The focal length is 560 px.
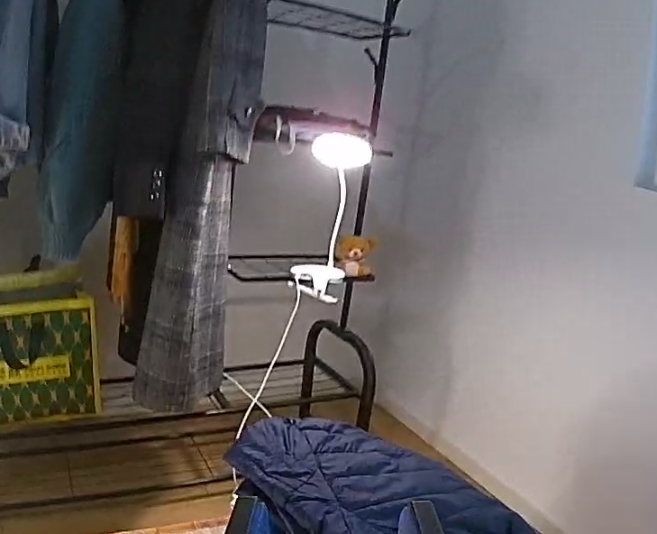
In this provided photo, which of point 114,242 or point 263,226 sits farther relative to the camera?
point 263,226

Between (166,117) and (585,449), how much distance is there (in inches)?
48.32

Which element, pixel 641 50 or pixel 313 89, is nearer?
pixel 641 50

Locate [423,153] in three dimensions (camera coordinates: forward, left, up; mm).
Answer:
(1853, -317, 391)

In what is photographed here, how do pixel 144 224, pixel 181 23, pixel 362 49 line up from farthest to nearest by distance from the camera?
1. pixel 362 49
2. pixel 144 224
3. pixel 181 23

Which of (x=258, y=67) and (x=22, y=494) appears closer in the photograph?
(x=258, y=67)

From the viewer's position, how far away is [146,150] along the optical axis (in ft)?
2.906

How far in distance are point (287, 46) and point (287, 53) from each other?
0.069 feet

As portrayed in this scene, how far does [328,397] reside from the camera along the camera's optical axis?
1736 millimetres

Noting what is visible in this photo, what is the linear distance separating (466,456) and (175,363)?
3.505ft

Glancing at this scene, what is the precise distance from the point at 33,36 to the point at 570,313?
51.96 inches

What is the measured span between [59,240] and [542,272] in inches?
45.64

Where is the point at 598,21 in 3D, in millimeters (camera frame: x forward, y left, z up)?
(1200, -670, 656)

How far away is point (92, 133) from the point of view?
0.844 m

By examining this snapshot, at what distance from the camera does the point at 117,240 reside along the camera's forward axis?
1.086 metres

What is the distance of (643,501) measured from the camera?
3.563 feet

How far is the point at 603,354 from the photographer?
1.232 m

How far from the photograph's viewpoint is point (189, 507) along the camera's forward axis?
1.246 metres

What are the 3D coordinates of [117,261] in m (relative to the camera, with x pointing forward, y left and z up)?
(1.091, 0.432, 0.024)

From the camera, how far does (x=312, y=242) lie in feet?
5.568

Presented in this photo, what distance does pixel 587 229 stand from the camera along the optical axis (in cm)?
127.8

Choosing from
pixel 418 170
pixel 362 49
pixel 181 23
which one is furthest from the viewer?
pixel 418 170

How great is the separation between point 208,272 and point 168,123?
293 millimetres
